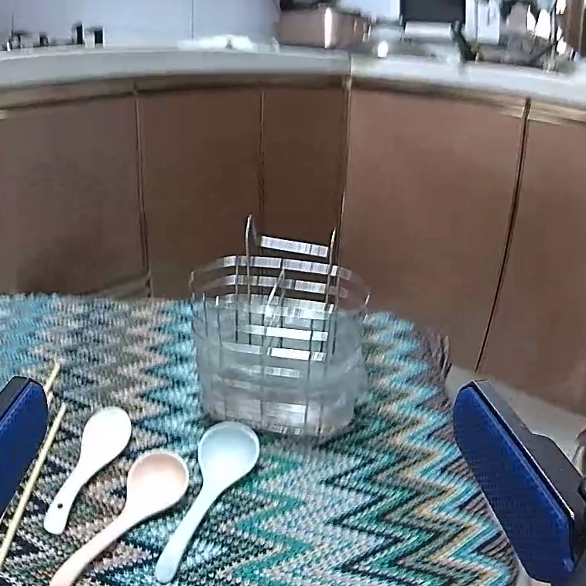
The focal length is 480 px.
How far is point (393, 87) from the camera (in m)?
1.04
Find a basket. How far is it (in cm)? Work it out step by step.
Location: (276, 312)
Opposite edges: (191, 327), (362, 331)
Span in pixels = √((362 − 191)² + (331 − 327)²) = 171 px
Real span ≈ 14.1 cm
Distance from the camera = focal length × real span / span in pixels = 480 × 14.1 / 171 = 39.6 cm
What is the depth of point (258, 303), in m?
0.40
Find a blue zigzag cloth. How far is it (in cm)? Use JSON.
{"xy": [345, 584], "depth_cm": 25.7}
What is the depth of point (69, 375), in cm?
47.7
